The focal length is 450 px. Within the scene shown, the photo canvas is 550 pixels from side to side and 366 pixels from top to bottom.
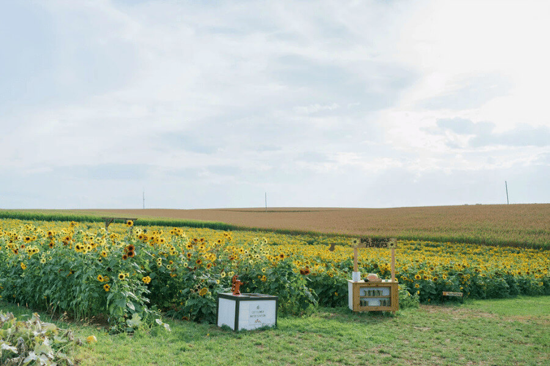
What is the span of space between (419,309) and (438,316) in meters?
0.75

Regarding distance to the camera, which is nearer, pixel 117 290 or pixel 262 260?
pixel 117 290

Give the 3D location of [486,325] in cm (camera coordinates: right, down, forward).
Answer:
(403, 272, 852)

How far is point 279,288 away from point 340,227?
87.5 ft

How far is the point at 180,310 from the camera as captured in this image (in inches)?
318

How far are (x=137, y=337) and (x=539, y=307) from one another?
9.66m

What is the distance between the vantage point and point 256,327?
24.1 ft

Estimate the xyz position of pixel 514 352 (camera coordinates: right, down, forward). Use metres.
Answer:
(3.60, 2.56, 6.73)

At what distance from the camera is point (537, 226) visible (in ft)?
98.0

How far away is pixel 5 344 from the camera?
486cm

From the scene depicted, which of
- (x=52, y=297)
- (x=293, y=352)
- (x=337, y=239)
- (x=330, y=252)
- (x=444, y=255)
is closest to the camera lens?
(x=293, y=352)

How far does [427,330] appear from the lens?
7.89m

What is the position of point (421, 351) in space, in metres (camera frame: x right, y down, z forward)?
(2.17, 2.49, 6.62)

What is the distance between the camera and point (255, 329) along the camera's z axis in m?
7.34

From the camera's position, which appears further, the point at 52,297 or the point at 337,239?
the point at 337,239

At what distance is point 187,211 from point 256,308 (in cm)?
5705

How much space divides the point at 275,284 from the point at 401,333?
2.40 m

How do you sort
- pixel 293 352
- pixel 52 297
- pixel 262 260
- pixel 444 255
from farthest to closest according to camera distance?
pixel 444 255 → pixel 262 260 → pixel 52 297 → pixel 293 352

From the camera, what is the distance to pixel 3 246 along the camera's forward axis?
1009 cm

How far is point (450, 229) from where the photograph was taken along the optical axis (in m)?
30.6

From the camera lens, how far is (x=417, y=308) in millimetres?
9969

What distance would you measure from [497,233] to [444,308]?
2056cm

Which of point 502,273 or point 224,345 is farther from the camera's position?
point 502,273
